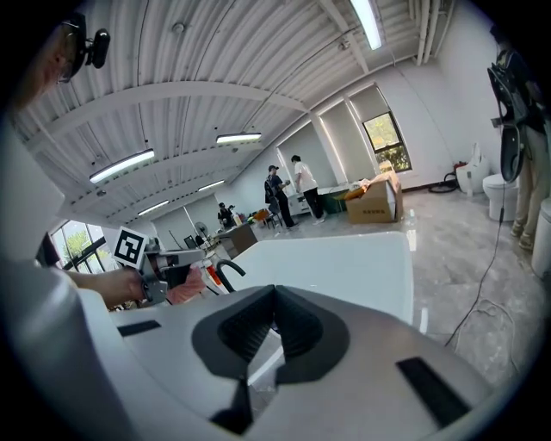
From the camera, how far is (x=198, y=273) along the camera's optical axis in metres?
1.75

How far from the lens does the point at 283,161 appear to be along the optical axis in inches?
171.34

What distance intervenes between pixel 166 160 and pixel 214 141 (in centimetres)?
126.8

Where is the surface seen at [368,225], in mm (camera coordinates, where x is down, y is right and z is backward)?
(77, 1486, -1905)

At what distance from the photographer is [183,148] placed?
2374mm

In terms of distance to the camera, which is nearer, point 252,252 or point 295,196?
point 252,252

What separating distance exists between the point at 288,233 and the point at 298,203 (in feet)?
4.00

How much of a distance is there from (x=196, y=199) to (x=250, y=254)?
14.865 ft

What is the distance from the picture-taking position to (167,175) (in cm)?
297.8

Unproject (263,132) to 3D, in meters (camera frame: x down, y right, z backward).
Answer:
(-2.689, -0.468, -3.490)

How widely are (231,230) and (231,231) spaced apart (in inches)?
1.46

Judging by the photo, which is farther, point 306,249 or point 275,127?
point 275,127

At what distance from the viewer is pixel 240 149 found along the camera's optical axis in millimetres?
3607

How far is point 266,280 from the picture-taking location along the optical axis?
1.47 meters

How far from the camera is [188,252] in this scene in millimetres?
245

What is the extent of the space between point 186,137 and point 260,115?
1774mm

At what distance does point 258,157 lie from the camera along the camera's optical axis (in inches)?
190.73

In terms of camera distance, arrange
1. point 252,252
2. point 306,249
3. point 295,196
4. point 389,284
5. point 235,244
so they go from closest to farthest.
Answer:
point 389,284
point 306,249
point 252,252
point 235,244
point 295,196

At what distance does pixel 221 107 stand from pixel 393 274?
10.578ft

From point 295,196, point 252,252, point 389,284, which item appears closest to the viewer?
point 389,284

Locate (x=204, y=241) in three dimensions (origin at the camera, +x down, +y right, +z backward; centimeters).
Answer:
(88.8, -311.6, -500.7)

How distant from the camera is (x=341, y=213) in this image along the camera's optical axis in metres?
2.97

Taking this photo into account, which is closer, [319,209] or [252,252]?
[252,252]
